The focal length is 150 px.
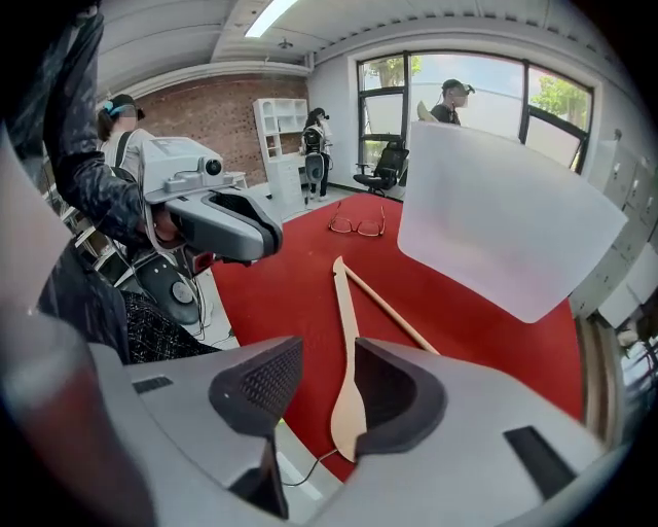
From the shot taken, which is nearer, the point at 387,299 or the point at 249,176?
the point at 387,299

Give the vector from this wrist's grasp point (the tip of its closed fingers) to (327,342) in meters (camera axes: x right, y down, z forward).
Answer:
(0.007, 0.055, 0.085)

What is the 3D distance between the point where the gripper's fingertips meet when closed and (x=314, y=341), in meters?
0.103

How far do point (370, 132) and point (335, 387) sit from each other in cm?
379.4

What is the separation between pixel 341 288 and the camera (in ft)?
0.799

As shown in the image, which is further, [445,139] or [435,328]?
[435,328]

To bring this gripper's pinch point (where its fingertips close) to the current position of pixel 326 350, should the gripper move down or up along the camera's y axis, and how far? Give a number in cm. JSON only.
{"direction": "down", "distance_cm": 6.2}

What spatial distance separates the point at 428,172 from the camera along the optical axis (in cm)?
18.5

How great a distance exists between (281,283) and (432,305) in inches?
10.25

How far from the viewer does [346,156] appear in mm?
2968

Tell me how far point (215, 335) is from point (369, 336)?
136.4cm

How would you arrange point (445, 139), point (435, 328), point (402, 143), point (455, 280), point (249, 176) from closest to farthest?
1. point (445, 139)
2. point (435, 328)
3. point (455, 280)
4. point (402, 143)
5. point (249, 176)

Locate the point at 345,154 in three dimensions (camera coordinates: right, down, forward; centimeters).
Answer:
(40.2, -225.9, 294.3)

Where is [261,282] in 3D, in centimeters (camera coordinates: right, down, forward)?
(-12.4, 4.2, 28.1)

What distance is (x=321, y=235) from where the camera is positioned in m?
0.387

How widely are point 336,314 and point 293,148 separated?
391.9cm

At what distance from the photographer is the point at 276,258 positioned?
1.082 feet

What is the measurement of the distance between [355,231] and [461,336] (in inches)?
12.22

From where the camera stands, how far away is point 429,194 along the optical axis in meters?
0.202

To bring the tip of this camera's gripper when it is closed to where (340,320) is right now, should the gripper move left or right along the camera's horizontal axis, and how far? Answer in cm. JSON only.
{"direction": "right", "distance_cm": 2.7}

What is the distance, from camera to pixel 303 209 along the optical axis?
2.664 metres

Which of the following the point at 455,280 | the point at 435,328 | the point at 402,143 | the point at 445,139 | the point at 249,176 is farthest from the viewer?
the point at 249,176

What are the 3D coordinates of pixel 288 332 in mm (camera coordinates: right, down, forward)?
(-54, 102, 203)

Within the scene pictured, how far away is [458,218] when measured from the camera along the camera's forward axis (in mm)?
184

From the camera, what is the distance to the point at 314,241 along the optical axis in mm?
370

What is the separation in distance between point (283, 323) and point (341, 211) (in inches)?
15.34

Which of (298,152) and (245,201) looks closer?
(245,201)
